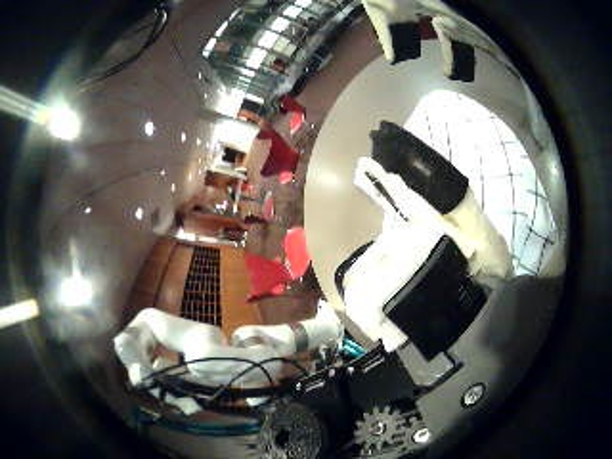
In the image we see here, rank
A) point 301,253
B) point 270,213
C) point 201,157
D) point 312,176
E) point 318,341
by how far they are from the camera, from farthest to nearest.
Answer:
1. point 201,157
2. point 270,213
3. point 301,253
4. point 312,176
5. point 318,341

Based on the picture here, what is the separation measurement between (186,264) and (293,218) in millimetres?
3183

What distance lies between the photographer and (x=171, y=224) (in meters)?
3.816

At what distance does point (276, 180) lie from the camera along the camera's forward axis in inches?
132.12

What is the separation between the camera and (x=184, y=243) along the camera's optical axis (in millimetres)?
3626

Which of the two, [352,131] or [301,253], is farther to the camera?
[301,253]

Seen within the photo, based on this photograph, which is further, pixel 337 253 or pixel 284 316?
pixel 284 316

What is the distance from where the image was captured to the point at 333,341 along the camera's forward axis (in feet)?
1.284

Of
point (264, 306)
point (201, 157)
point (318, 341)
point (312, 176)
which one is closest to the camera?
point (318, 341)

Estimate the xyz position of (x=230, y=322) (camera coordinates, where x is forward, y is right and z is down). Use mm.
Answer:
(2397, -1483, 1957)

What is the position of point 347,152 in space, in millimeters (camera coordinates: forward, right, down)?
(423, 138, -234)

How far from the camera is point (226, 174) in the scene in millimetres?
5196

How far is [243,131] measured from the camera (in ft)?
15.022

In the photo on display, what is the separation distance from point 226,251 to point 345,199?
4.705 meters

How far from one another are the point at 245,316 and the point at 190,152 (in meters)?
5.298

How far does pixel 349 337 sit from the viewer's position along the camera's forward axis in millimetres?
376

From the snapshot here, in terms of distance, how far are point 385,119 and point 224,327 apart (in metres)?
3.464

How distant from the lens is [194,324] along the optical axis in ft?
0.807

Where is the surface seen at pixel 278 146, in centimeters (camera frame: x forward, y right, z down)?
(133.4, -25.6, -79.3)

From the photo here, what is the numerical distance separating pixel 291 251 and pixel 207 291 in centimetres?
285.1

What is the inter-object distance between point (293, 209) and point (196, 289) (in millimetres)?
2860

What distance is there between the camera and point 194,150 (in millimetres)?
3975

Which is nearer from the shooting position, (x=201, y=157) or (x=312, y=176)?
(x=312, y=176)
